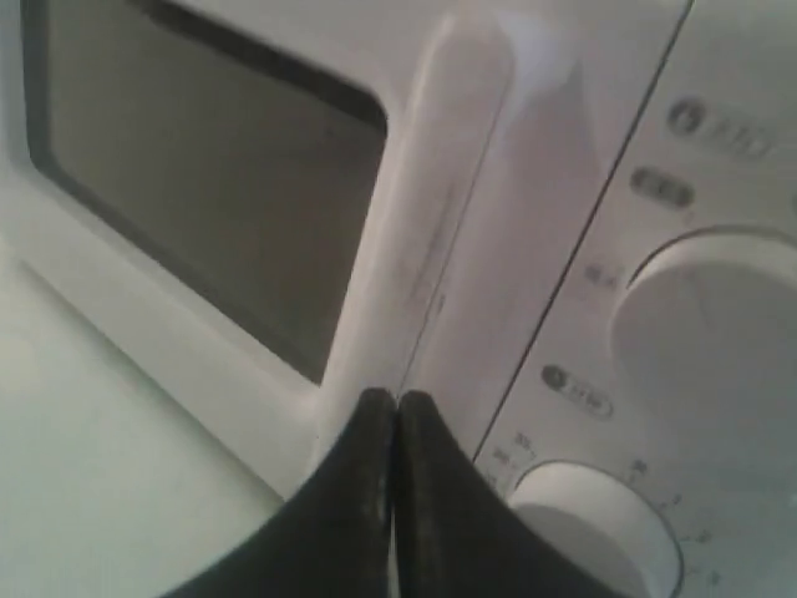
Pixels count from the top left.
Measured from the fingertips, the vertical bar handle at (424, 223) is 5.5 centimeters away.
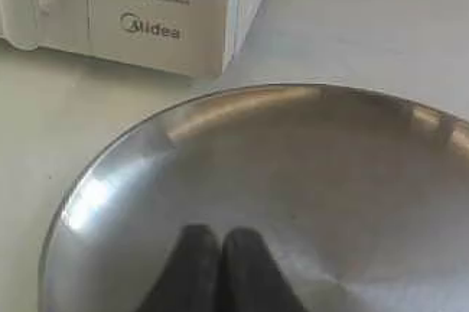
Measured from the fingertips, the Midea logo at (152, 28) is 31.0 centimeters away.
